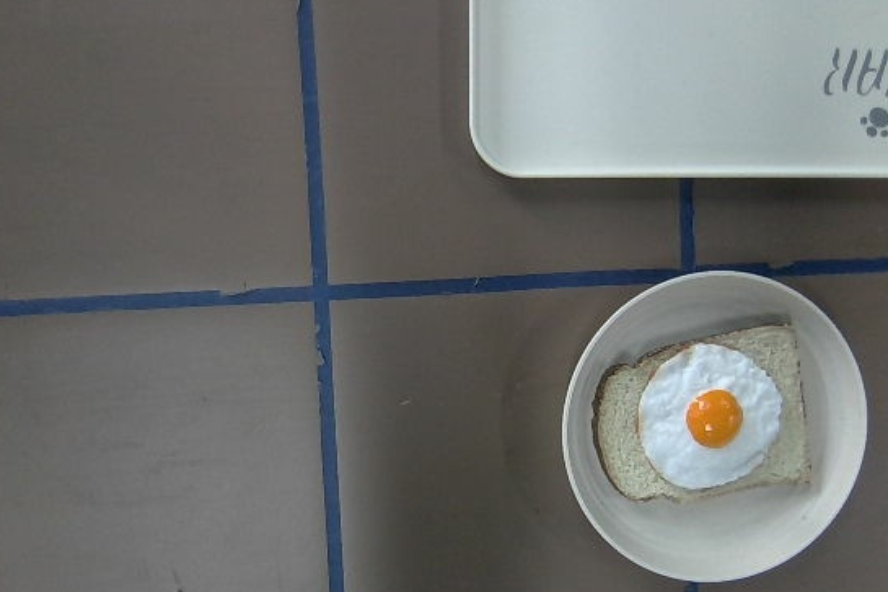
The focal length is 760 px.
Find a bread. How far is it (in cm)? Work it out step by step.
Location: (771, 346)
Opposite edges: (593, 434), (803, 401)
Span in the image = √((803 - 593)² + (434 - 401)²) = 213 px
Real span ≈ 13.7 cm
Distance = focal length × real span / span in the image = 760 × 13.7 / 213 = 48.9 cm
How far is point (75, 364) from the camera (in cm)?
48.4
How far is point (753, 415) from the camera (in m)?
0.48
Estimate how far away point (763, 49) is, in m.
0.48
